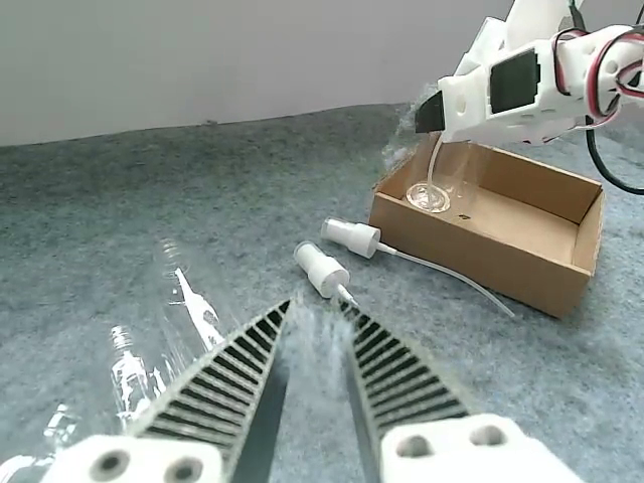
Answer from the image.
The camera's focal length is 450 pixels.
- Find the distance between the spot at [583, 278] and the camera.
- 286 mm
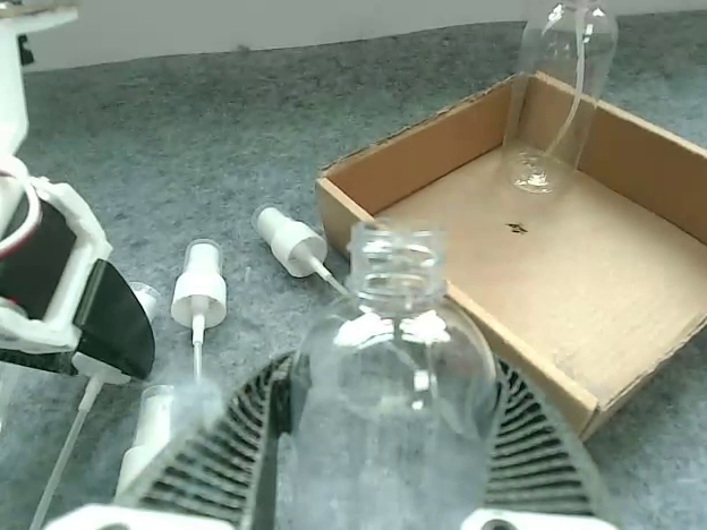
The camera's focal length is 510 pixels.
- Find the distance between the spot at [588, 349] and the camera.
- 216 mm
